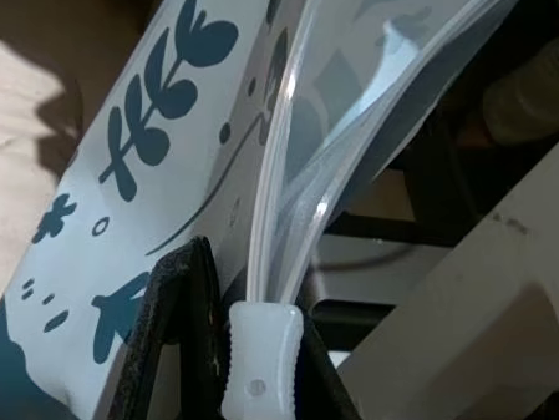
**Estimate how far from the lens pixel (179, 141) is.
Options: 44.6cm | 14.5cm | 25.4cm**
14.5cm

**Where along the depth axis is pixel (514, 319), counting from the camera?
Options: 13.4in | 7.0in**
13.4in

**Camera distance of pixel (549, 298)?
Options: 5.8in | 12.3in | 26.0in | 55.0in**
12.3in

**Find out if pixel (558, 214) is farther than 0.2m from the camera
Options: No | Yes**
Yes

